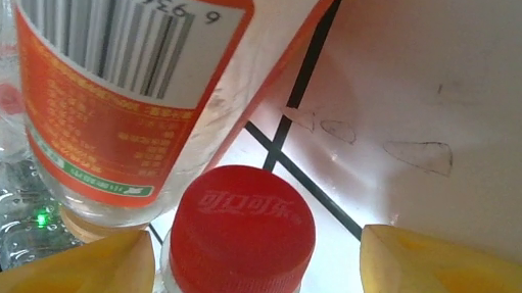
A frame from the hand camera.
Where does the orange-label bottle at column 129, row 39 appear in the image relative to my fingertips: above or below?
Above.
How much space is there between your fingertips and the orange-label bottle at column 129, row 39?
5.9 centimeters.
